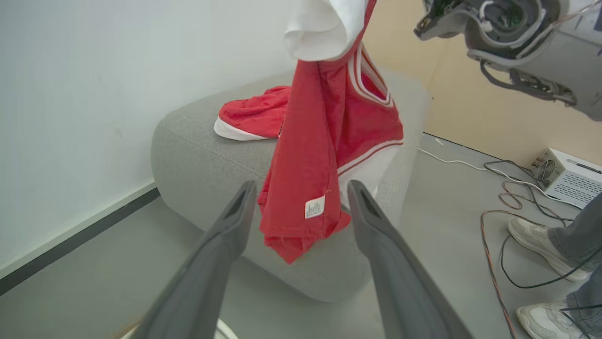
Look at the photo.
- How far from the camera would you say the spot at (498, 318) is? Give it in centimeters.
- 57.4 cm
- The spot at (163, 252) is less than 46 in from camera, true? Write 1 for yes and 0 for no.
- 1
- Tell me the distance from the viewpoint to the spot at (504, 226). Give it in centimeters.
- 87.2 cm
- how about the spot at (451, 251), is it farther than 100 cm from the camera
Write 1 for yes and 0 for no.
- 0
